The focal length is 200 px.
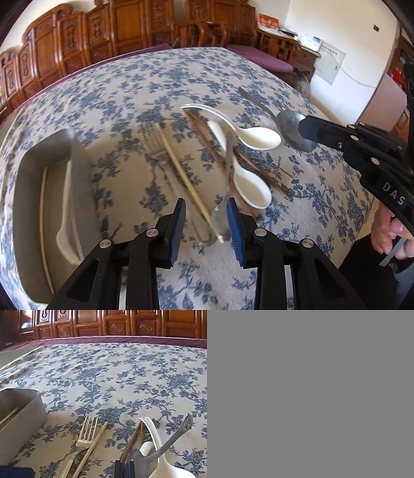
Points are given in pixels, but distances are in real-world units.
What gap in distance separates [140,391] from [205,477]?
232mm

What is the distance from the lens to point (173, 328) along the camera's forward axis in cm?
121.3

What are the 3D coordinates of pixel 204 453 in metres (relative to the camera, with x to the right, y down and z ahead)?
(0.137, 0.080, 0.234)

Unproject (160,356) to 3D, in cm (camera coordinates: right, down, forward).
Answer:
(17.0, -11.7, 57.7)

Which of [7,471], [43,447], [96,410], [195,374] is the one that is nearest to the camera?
[7,471]

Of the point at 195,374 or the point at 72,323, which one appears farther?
the point at 72,323

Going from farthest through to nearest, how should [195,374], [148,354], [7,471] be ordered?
[148,354], [195,374], [7,471]

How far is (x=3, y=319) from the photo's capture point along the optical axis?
1.915 meters

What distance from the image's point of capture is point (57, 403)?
410 millimetres

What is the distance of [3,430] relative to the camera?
259 millimetres

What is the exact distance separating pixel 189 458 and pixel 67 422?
213mm

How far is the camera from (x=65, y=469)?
242 mm

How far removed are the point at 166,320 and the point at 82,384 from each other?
1.014 m

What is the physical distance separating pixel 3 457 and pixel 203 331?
1.283 metres

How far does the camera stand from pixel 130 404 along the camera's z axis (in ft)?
1.207

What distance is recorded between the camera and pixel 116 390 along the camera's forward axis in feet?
1.373

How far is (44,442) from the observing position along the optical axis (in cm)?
30.4

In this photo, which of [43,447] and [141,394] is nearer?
[43,447]

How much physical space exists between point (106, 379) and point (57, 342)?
44.10 inches

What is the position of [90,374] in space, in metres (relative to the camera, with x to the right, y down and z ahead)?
(-0.035, -0.053, 0.519)

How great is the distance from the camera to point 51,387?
0.484 m

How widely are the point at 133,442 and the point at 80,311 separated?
1.450m

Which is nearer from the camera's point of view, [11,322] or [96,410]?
[96,410]
